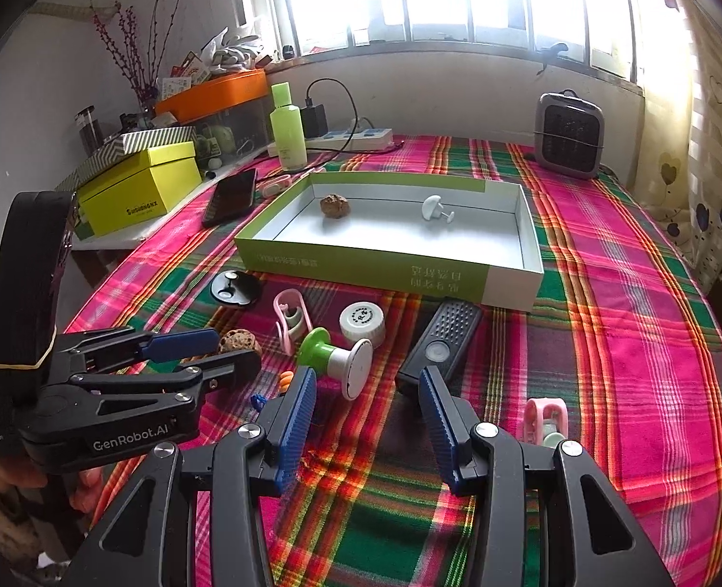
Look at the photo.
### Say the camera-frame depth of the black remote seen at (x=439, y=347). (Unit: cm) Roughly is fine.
about 15 centimetres

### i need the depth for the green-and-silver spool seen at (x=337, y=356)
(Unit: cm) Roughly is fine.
about 15 centimetres

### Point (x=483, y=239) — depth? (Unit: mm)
about 251 millimetres

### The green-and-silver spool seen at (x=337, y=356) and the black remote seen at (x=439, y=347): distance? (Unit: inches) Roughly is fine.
about 2 inches

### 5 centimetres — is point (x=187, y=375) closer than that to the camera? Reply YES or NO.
NO

